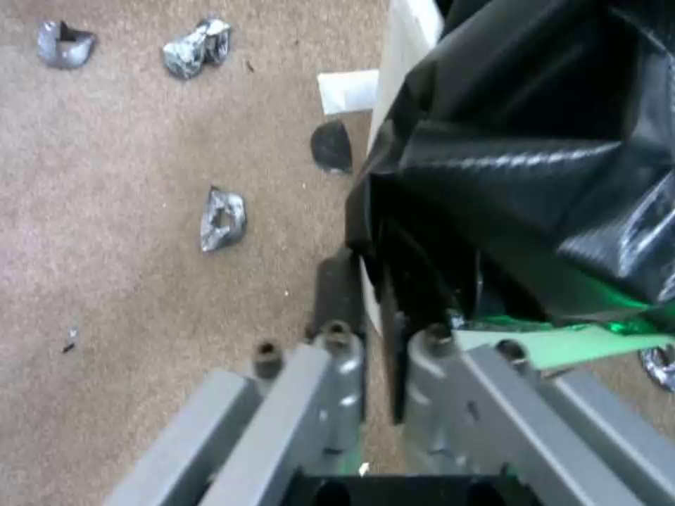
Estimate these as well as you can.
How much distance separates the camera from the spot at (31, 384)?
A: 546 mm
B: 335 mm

B

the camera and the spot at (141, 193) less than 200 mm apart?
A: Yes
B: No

B

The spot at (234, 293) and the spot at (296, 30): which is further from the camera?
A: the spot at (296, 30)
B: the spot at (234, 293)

A

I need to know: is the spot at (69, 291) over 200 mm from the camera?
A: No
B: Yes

B

